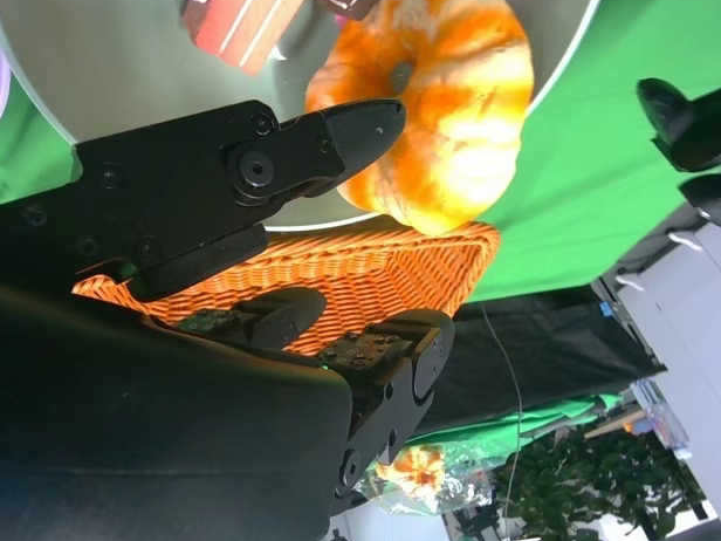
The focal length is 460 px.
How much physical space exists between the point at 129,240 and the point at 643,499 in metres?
5.18

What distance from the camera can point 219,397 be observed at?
0.06m

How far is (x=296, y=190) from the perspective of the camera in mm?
91

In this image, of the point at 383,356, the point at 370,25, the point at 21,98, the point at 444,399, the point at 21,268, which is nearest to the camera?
the point at 21,268

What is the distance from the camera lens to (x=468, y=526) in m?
1.03

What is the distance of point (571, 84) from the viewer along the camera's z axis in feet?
1.07

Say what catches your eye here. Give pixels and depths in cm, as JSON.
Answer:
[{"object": "orange-and-white bread", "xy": [450, 109], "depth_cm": 17.3}]

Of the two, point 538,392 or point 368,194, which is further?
point 538,392

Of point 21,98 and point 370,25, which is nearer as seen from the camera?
point 370,25

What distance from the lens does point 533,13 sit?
0.19 m

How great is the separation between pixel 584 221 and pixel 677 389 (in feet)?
7.96

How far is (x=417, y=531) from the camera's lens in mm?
1782

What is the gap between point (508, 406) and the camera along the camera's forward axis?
921 mm

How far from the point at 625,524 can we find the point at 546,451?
903 mm

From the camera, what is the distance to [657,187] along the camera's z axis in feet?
1.60

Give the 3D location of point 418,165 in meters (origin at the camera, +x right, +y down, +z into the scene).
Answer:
(0.024, -0.043, 0.185)

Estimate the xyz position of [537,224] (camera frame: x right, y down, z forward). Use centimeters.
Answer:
(18.7, -4.9, 47.8)

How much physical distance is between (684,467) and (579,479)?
3.230 feet
